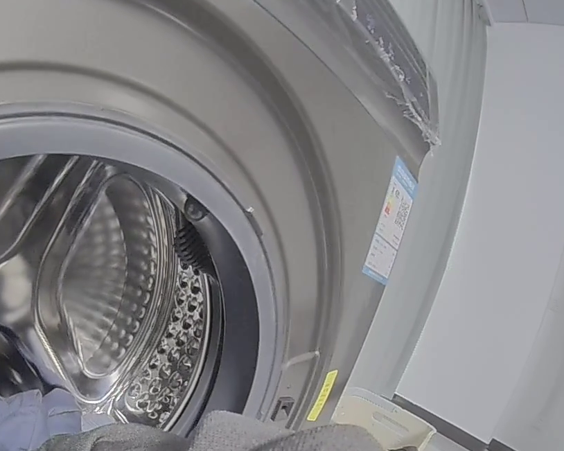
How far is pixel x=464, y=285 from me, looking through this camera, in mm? 2297 millimeters
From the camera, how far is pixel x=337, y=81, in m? 0.258 meters
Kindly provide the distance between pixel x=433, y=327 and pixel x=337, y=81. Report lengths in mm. 2388 millimeters
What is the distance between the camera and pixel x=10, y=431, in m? 0.238 meters
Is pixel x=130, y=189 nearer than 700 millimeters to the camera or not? Yes
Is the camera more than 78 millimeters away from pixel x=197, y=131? Yes
